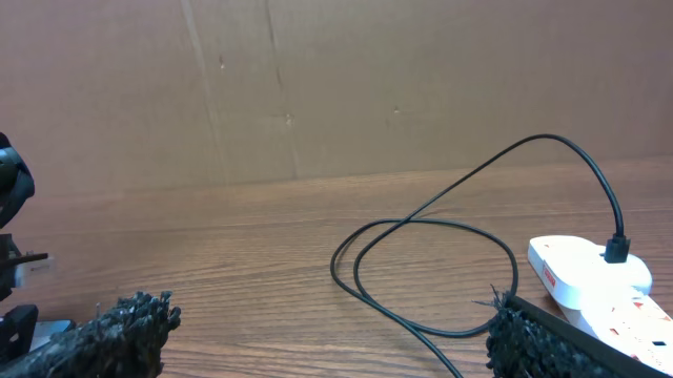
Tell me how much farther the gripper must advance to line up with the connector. Projected onto the approach axis, the distance from the fingertips to the connector comes to 168 millimeters.
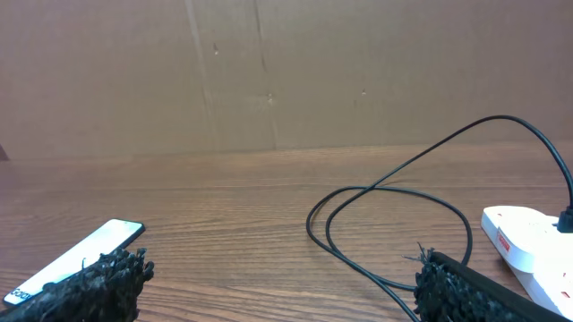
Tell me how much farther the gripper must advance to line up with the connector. Projected onto the approach axis, the distance from the fingertips to the connector comes to 151 millimeters.
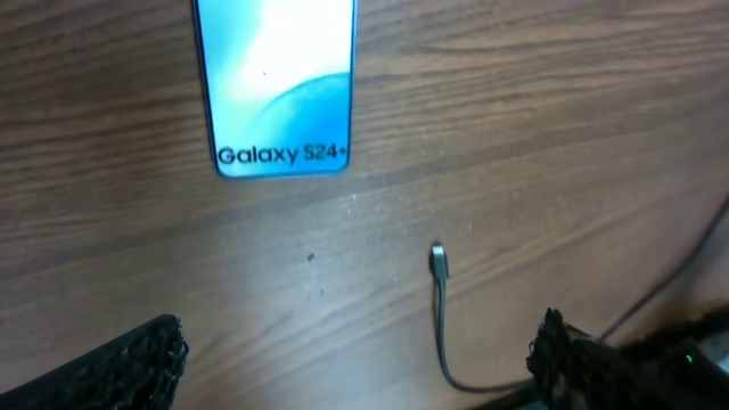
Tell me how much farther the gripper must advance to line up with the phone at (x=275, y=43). Projected onto the approach axis, the distance from the fingertips to the phone comes to 124 millimeters.
